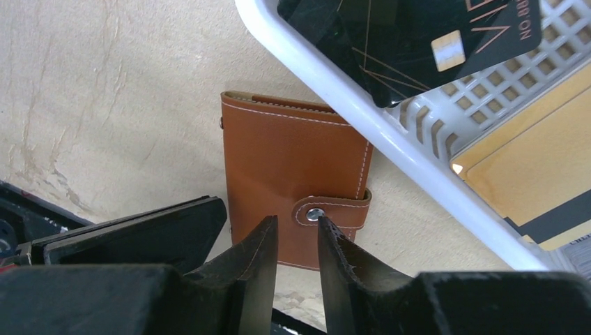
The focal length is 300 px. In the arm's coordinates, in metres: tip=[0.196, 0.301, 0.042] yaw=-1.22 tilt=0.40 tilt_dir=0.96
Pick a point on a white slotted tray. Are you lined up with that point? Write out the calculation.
White slotted tray: at (348, 105)
Going straight down, the gripper lands at: (304, 206)
Offset right in the picture: about 0.021 m
Offset up in the picture: about 0.064 m
Picture right, in the arm's axes = (cos(yaw), sin(yaw)) = (cos(-1.22), sin(-1.22)) = (0.344, -0.939)
Picture up, in the arm's axes = (-sin(yaw), cos(yaw)) = (0.939, 0.344)
Move = offset right * picture right + offset up * picture up = 0.021 * (0.344, -0.939) + 0.064 * (0.939, 0.344) = (0.067, 0.002) m
New position = tip + move = (0.196, 0.301) + (0.067, 0.002) = (0.263, 0.303) m
Distance to move = sqrt(0.067^2 + 0.002^2) = 0.067 m
Lined up (within 0.02 m)? 0.067 >= 0.02, so no
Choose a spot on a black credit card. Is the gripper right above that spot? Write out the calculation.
Black credit card: at (411, 35)
Going straight down, the gripper lands at: (304, 206)
Offset right in the picture: about 0.039 m
Offset up in the picture: about 0.087 m
Picture right, in the arm's axes = (cos(yaw), sin(yaw)) = (cos(-1.22), sin(-1.22)) = (0.344, -0.939)
Picture up, in the arm's axes = (-sin(yaw), cos(yaw)) = (0.939, 0.344)
Move = offset right * picture right + offset up * picture up = 0.039 * (0.344, -0.939) + 0.087 * (0.939, 0.344) = (0.095, -0.007) m
New position = tip + move = (0.196, 0.301) + (0.095, -0.007) = (0.291, 0.294) m
Distance to move = sqrt(0.095^2 + (-0.007)^2) = 0.095 m
Lined up (within 0.02 m)? 0.095 >= 0.02, so no
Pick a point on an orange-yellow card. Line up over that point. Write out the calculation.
Orange-yellow card: at (530, 139)
Going straight down, the gripper lands at: (304, 206)
Offset right in the picture: about 0.086 m
Offset up in the picture: about 0.053 m
Picture right, in the arm's axes = (cos(yaw), sin(yaw)) = (cos(-1.22), sin(-1.22)) = (0.344, -0.939)
Picture up, in the arm's axes = (-sin(yaw), cos(yaw)) = (0.939, 0.344)
Move = offset right * picture right + offset up * picture up = 0.086 * (0.344, -0.939) + 0.053 * (0.939, 0.344) = (0.079, -0.063) m
New position = tip + move = (0.196, 0.301) + (0.079, -0.063) = (0.275, 0.238) m
Distance to move = sqrt(0.079^2 + (-0.063)^2) = 0.101 m
Lined up already (within 0.02 m)? 0.101 >= 0.02, so no
